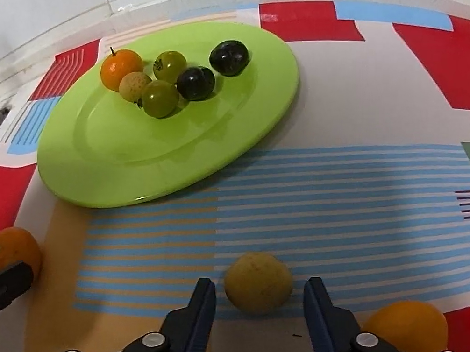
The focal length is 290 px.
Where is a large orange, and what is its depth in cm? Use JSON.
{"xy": [121, 62], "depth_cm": 19.9}
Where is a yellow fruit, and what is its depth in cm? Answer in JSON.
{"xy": [414, 326], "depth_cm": 8.9}
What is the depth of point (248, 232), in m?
0.146
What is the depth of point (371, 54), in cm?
22.3
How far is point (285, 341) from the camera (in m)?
0.117
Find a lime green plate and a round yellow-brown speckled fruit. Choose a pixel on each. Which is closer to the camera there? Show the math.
Lime green plate: pixel (103, 153), depth ≈ 18.3 cm
Round yellow-brown speckled fruit: pixel (259, 284), depth ≈ 11.0 cm
Depths: 11.0 < 18.3
Answer: round yellow-brown speckled fruit
